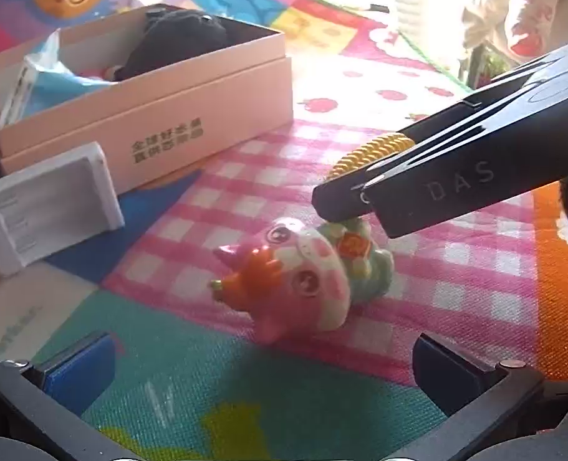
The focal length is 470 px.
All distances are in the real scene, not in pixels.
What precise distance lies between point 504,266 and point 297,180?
127mm

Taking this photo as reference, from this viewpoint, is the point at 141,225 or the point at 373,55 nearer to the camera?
the point at 141,225

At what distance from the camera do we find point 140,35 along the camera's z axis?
410 millimetres

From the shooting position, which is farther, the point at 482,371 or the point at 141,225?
the point at 141,225

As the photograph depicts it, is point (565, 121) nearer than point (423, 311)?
Yes

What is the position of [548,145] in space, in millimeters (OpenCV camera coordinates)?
(69, -22, 105)

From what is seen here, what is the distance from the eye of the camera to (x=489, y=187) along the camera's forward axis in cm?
11.8

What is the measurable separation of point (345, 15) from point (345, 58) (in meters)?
0.140

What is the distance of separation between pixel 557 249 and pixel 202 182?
20.7 centimetres

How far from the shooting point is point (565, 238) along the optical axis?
0.221 m

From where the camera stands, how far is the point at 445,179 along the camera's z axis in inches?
4.87

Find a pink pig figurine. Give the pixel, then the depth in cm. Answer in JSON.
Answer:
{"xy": [311, 276], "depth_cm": 15.9}

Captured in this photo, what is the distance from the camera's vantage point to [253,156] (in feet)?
0.982

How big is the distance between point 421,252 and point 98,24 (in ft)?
1.154

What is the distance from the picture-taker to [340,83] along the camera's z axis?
40.2cm

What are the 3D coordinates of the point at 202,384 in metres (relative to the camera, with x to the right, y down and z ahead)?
(-0.031, 0.059, 0.171)

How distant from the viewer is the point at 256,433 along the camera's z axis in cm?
15.3

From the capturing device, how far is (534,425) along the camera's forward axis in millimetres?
85
